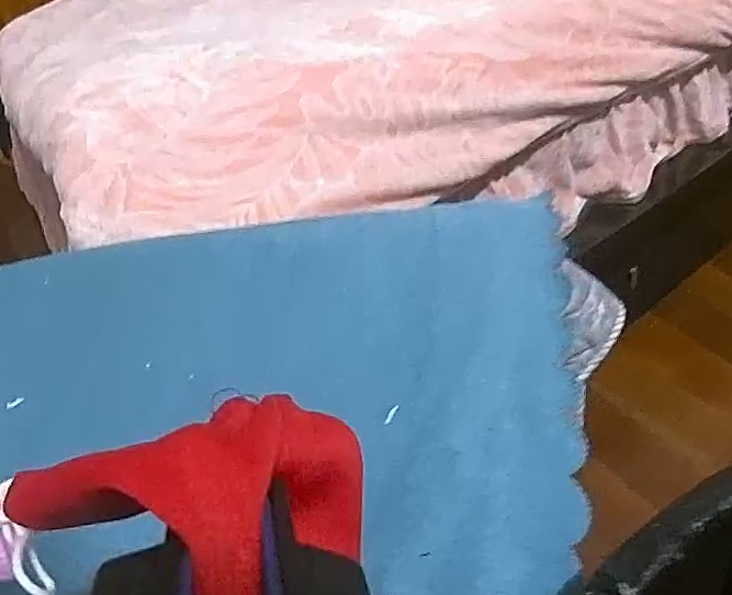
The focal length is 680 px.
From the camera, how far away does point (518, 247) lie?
0.43 metres

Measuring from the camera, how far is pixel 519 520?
0.910ft

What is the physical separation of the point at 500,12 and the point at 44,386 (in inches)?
27.97

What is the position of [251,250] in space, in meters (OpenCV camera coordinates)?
(-0.082, -0.034, 0.482)

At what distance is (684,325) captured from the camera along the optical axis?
41.02 inches

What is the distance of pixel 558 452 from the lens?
12.16 inches

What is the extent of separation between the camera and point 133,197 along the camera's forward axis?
24.00 inches

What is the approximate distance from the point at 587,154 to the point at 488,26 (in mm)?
209

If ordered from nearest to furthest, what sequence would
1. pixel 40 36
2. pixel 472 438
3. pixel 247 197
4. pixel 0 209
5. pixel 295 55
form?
1. pixel 472 438
2. pixel 247 197
3. pixel 295 55
4. pixel 40 36
5. pixel 0 209

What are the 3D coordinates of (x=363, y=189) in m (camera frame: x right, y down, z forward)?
(-0.001, -0.107, 0.663)

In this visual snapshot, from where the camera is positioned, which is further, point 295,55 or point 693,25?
point 693,25

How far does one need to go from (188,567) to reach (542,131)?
0.76 m

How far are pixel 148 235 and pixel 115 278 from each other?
10.2 centimetres

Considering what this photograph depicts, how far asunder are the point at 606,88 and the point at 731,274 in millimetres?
522

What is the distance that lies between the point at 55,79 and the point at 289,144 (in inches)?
16.33

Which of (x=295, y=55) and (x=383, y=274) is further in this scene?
(x=295, y=55)

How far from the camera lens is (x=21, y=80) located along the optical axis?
3.270 ft

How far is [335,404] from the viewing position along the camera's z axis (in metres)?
0.35

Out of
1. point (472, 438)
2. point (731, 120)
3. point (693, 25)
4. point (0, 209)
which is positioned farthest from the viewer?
point (0, 209)

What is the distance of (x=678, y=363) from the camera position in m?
0.98

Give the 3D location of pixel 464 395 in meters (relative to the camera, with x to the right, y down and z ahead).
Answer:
(0.051, 0.049, 0.338)

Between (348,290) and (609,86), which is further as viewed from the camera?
(609,86)

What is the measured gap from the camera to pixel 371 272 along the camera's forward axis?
43.6 centimetres
